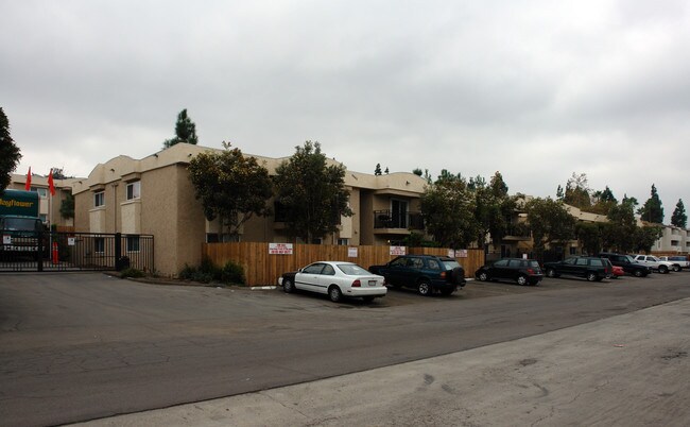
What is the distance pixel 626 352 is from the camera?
9898 mm

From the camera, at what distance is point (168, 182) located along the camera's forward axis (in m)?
24.2

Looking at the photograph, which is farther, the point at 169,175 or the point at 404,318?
the point at 169,175

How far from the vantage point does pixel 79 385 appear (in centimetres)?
671

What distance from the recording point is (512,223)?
159 ft

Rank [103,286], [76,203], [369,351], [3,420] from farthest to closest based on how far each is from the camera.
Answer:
[76,203] → [103,286] → [369,351] → [3,420]

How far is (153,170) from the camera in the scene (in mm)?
25422

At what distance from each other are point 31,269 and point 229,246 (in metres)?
9.45

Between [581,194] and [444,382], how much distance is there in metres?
75.7

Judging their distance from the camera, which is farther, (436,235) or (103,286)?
(436,235)

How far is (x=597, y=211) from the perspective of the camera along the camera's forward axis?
68938 mm

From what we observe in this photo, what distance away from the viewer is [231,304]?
16.4 metres

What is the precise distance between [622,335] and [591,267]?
998 inches

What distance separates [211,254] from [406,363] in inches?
638

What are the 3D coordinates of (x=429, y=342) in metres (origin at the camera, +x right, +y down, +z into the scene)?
(1.76, 2.69, 10.73)

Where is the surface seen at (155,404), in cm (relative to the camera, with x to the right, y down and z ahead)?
(-220, 221, 597)

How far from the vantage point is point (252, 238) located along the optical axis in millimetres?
26625

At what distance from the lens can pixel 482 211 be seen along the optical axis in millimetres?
36281

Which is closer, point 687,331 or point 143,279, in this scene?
point 687,331

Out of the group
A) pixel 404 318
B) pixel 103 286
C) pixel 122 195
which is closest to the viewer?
pixel 404 318

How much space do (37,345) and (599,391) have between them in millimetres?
9207

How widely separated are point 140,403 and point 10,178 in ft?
28.3

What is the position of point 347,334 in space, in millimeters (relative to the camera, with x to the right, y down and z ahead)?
(60, 2709, 11578)
